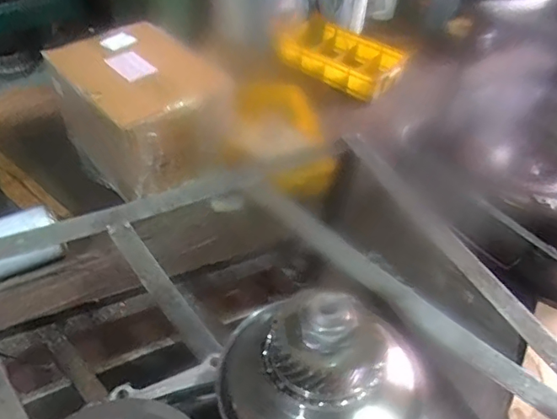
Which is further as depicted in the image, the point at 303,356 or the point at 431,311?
the point at 431,311

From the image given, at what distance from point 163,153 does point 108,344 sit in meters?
0.39

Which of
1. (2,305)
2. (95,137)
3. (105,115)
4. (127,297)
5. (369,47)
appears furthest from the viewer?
(369,47)

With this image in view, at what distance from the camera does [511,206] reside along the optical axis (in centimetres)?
103.7

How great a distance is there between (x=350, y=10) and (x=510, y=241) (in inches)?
41.81

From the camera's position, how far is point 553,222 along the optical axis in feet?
3.40

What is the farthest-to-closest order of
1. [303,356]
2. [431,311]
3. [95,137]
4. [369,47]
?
[369,47], [95,137], [431,311], [303,356]

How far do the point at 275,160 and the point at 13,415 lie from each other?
0.96 m

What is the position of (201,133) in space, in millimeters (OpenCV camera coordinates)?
(-164, -163, 1072)

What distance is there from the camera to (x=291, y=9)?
5.172ft

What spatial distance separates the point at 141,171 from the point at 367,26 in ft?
4.05

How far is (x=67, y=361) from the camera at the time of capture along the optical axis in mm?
673

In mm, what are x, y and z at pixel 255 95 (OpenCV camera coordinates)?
(-58, -289, 1275)

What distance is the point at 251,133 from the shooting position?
4.295ft

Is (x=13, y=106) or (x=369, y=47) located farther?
(x=369, y=47)

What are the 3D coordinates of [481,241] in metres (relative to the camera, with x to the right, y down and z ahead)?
(0.400, 0.063, 0.998)

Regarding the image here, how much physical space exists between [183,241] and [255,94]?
45.6cm

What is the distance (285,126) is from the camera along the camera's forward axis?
128.2 centimetres

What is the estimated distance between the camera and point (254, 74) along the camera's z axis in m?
1.67

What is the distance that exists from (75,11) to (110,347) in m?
1.12

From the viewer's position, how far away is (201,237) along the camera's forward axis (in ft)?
3.46

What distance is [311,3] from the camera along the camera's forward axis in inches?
63.87

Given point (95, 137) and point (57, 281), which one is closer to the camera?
point (57, 281)
